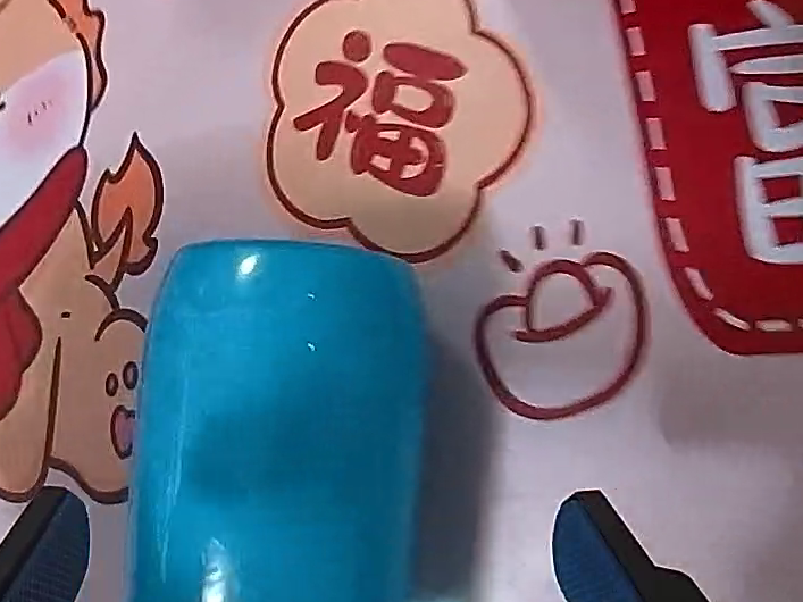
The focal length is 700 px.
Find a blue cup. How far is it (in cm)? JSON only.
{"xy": [279, 486], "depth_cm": 13.6}
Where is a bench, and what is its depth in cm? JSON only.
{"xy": [688, 543], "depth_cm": 14.8}
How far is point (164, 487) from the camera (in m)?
0.144
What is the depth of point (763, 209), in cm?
14.5
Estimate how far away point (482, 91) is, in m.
0.181
